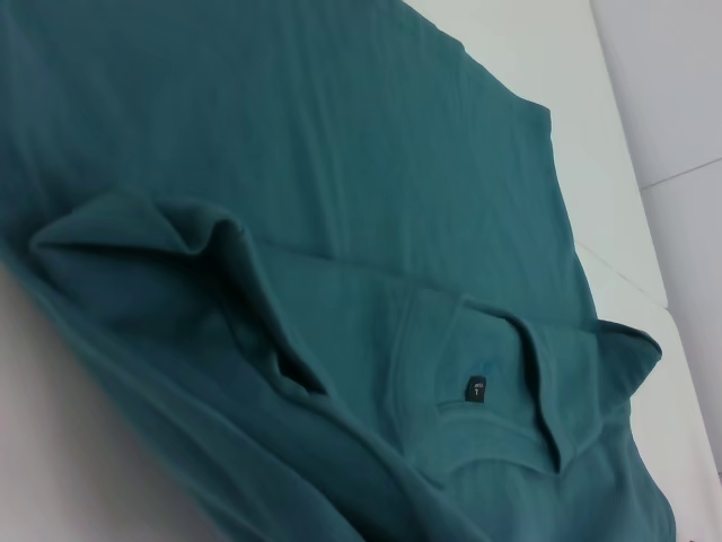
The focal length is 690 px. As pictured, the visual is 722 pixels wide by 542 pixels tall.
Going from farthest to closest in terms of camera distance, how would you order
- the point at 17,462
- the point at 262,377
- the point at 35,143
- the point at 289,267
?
the point at 289,267
the point at 262,377
the point at 35,143
the point at 17,462

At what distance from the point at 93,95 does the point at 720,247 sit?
812 millimetres

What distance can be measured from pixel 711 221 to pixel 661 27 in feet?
0.97

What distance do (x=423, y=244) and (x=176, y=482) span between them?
0.23 meters

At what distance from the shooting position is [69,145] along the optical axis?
23.7 cm

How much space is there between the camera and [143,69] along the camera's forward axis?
0.908 ft

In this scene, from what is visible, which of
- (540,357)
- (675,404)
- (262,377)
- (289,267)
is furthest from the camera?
(675,404)

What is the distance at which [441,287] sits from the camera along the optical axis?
40.8 cm

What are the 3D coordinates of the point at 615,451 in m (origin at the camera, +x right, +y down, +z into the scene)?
(0.201, 0.135, 0.535)

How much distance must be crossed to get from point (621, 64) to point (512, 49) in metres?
0.39

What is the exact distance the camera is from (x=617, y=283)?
2.329ft

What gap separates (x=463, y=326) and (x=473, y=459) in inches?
3.06

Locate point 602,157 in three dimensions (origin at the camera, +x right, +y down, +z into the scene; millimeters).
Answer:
(297, -141, 825)

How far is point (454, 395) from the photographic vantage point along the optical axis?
0.37 meters

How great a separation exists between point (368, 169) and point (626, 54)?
75.6 centimetres

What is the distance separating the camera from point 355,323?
332 mm

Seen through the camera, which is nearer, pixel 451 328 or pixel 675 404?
pixel 451 328

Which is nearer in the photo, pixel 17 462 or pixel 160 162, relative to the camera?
pixel 17 462

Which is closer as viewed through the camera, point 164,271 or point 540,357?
point 164,271

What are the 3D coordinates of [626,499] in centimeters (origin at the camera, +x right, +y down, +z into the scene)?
(20.1, 16.5, 51.2)

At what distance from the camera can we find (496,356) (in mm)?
429

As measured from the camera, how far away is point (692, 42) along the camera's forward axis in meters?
0.93

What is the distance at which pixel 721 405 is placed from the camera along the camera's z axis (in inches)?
32.05
